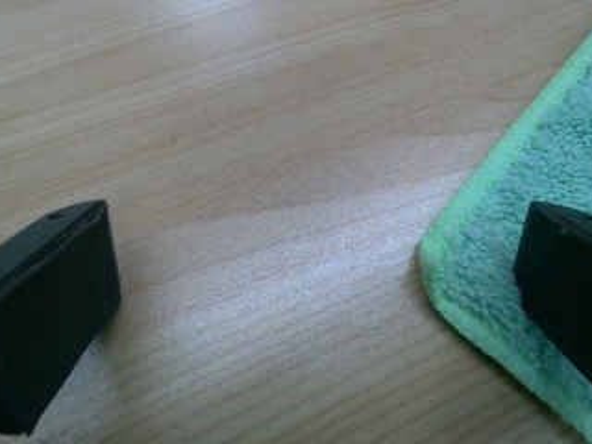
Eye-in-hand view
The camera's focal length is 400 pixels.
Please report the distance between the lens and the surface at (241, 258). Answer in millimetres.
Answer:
Approx. 97 millimetres.
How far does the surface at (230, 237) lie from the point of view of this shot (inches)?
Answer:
Approx. 3.9 inches.
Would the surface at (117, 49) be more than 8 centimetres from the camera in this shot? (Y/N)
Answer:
Y.
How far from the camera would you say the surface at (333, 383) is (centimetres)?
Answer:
Approx. 8.7 centimetres.
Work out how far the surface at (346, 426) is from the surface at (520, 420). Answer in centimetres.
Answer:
Approx. 3.7 centimetres.
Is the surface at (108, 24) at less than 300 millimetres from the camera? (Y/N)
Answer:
Y.
